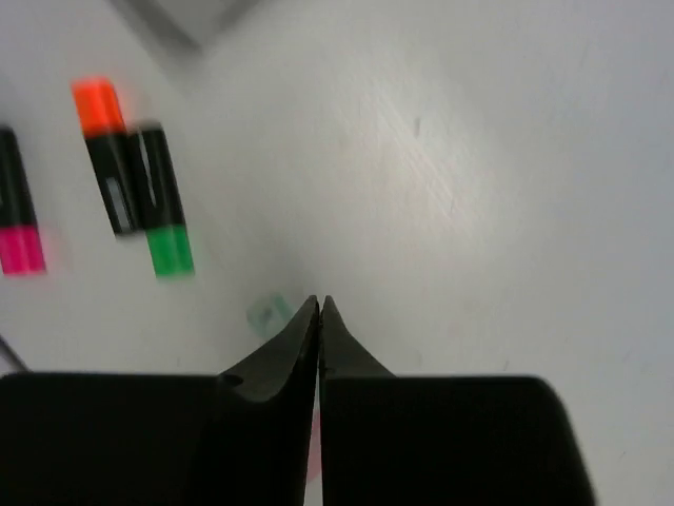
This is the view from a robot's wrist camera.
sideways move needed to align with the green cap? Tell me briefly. My estimate is 110 millimeters to the left.
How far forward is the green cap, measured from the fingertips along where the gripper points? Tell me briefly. Around 103 millimeters forward.
